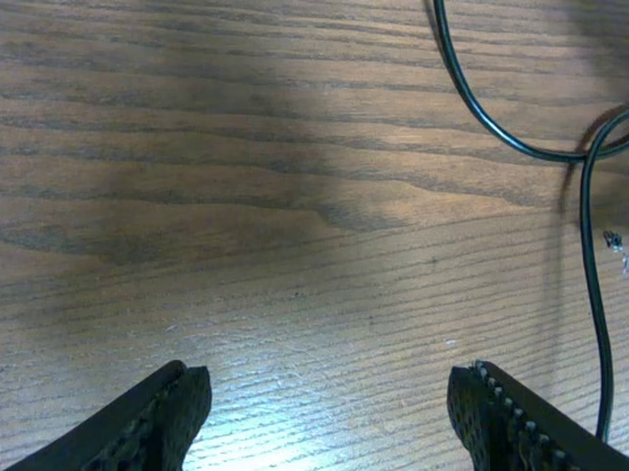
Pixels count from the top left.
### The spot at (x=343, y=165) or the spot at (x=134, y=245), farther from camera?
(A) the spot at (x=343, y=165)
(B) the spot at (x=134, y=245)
A

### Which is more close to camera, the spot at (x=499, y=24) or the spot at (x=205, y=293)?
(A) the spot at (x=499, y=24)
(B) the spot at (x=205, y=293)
B

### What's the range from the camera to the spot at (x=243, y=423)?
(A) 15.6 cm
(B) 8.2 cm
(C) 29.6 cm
A

